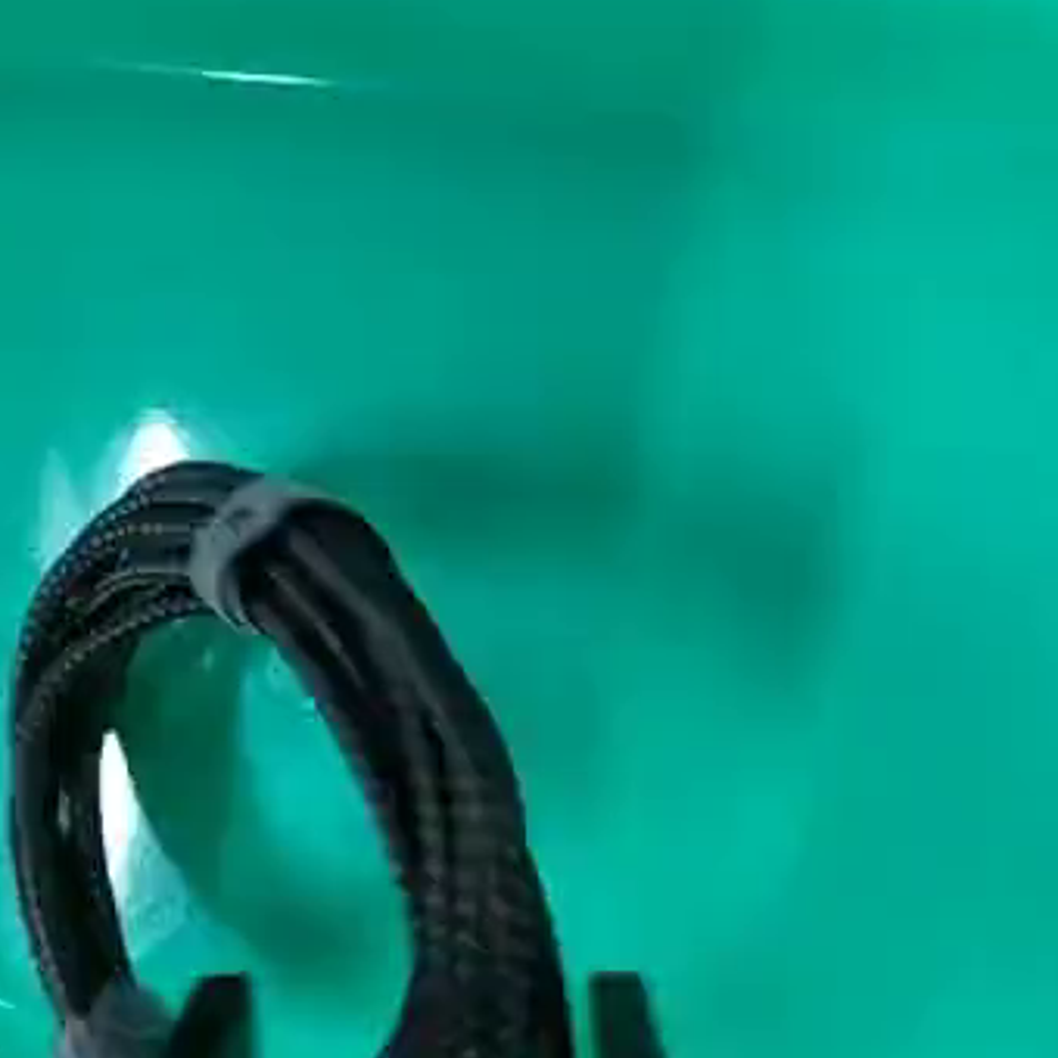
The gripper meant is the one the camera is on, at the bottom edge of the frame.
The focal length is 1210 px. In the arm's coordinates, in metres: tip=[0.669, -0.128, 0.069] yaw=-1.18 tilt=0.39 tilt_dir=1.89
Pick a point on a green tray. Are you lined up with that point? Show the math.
Green tray: at (872, 325)
Going straight down, the gripper lands at: (447, 1005)
Error right in the image ≈ 0.048 m
Error up in the image ≈ 0.094 m
Image right, in the arm's axes = (cos(yaw), sin(yaw)) = (cos(-1.18), sin(-1.18)) = (0.381, -0.925)
Image up, in the arm's axes = (-sin(yaw), cos(yaw)) = (0.925, 0.381)
Move = error right * image right + error up * image up = 0.048 * (0.381, -0.925) + 0.094 * (0.925, 0.381) = (0.105, -0.009) m
Target = tip + move = (0.669, -0.128) + (0.105, -0.009) = (0.774, -0.137) m
Length of the move = sqrt(0.105^2 + (-0.009)^2) = 0.105 m
Lined up (within 0.02 m)? 0.105 >= 0.02, so no
